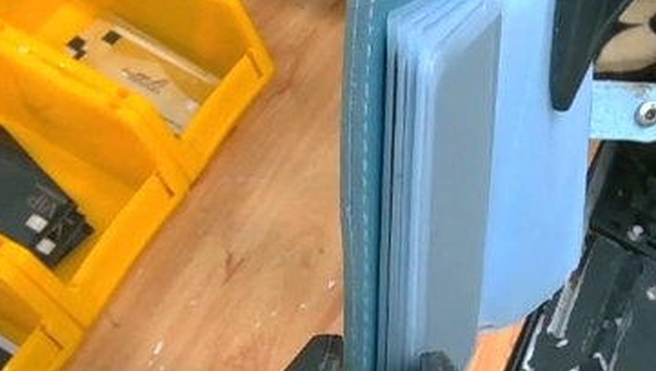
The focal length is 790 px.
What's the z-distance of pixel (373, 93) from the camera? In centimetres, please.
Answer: 11.7 centimetres
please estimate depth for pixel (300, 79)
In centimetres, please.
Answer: 60.8 centimetres
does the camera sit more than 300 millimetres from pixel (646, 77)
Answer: Yes
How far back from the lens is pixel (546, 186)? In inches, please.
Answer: 7.9 inches
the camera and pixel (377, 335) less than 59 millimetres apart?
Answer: No
